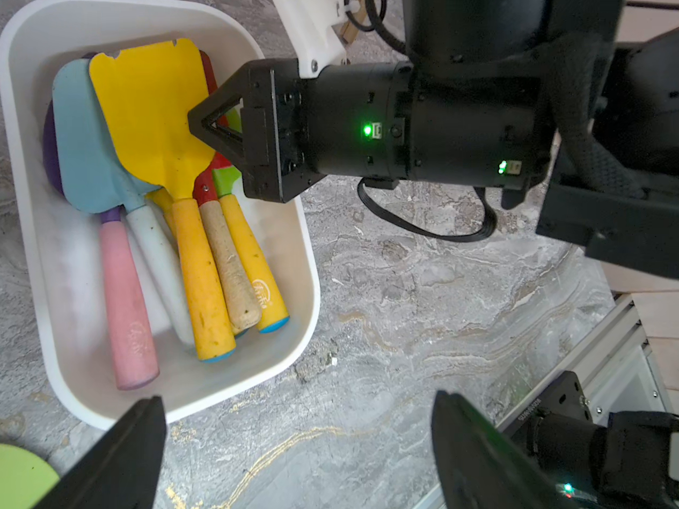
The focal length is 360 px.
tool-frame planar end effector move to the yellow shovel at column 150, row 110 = 9.5 cm left; 3.4 cm up
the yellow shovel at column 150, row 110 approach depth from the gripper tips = 17.1 cm
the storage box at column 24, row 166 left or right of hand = left
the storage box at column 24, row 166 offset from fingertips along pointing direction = 11.6 cm
